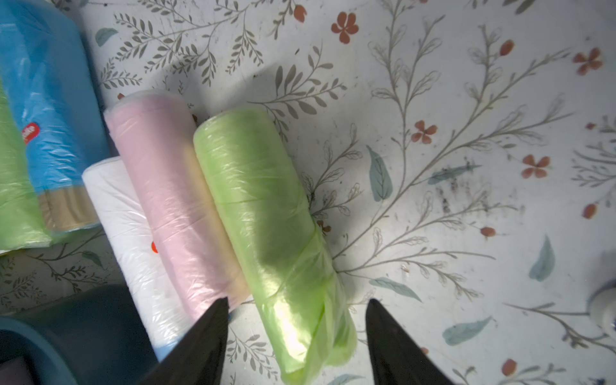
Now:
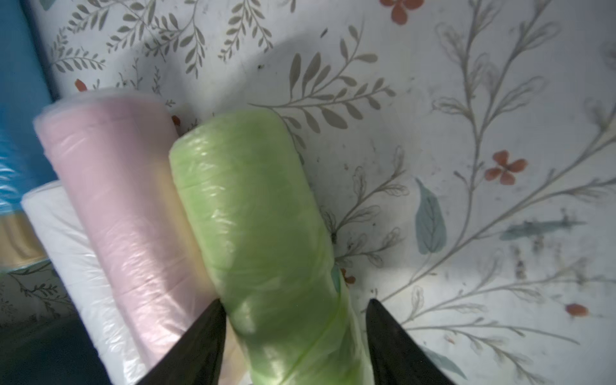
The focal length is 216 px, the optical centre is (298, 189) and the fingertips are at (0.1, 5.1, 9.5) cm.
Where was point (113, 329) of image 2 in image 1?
[146, 269]
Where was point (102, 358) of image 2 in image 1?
[135, 296]
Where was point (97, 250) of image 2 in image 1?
[142, 198]
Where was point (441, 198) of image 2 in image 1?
[385, 157]
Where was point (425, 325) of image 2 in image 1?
[385, 259]
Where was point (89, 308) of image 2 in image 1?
[128, 253]
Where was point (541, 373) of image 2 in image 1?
[473, 287]
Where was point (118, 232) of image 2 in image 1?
[158, 182]
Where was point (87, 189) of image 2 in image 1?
[138, 154]
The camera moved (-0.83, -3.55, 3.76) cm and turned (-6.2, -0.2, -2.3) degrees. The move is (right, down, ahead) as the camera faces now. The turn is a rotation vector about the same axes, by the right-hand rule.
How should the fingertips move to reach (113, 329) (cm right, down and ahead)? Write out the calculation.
Match in image 1: (146, 269)
Lens distortion: small
With the camera's turn undone = (146, 269) rotated by (6.2, 0.2, 2.3) degrees = (149, 237)
Disparity in y = 237 - 329 = -92 px
Pixels from centre = 237 - 189 = 48 px
Depth = (focal length * move down - pixels from centre * move ahead) / disparity = (216 * (-3.55) - 48 * 3.76) / (-92) = (-766.8 - 180.48) / (-92) = -947.28 / (-92) = 10.3 cm
Right of the camera: about -8.9 cm
Down from the camera: about 6.3 cm
Offset = (right, down, depth) - fingertips = (-8.9, 6.3, 10.3) - (0.1, 5.1, 9.5) = (-9.0, 1.2, 0.8) cm
Between the fingers? no
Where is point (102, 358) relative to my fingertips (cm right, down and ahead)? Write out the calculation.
Match in image 1: (135, 296)
Lens distortion: small
With the camera's turn undone = (135, 296) rotated by (6.2, 0.2, 2.3) degrees = (140, 262)
Disparity in y = 262 - 358 = -96 px
Pixels from centre = 262 - 189 = 73 px
Depth = (focal length * move down - pixels from centre * move ahead) / disparity = (216 * (-3.55) - 73 * 3.76) / (-96) = (-766.8 - 274.48) / (-96) = -1041.28 / (-96) = 10.8 cm
Right of the camera: about -9.8 cm
Down from the camera: about 7.9 cm
Offset = (right, down, depth) - fingertips = (-9.8, 7.9, 10.8) - (0.1, 5.1, 9.5) = (-9.9, 2.8, 1.3) cm
Between the fingers? no
